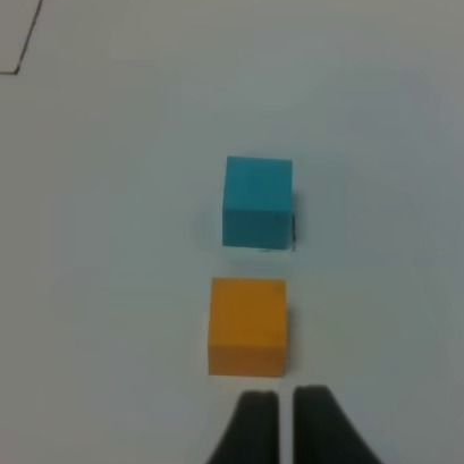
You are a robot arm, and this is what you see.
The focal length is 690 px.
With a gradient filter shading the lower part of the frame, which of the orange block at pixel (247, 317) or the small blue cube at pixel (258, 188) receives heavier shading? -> the orange block
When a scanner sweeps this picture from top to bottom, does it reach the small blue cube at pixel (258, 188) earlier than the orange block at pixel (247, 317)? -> yes
